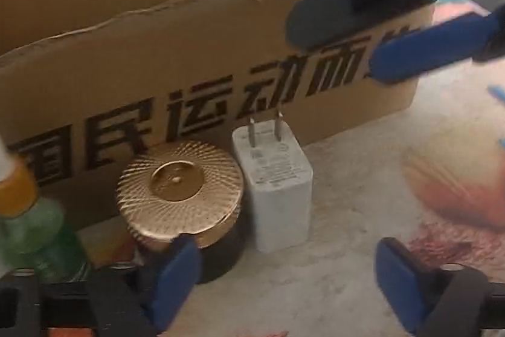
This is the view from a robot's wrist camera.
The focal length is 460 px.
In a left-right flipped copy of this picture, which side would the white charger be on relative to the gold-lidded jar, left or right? left
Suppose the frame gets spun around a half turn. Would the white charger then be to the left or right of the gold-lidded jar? left
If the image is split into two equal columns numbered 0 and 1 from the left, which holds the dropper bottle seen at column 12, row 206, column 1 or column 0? column 0
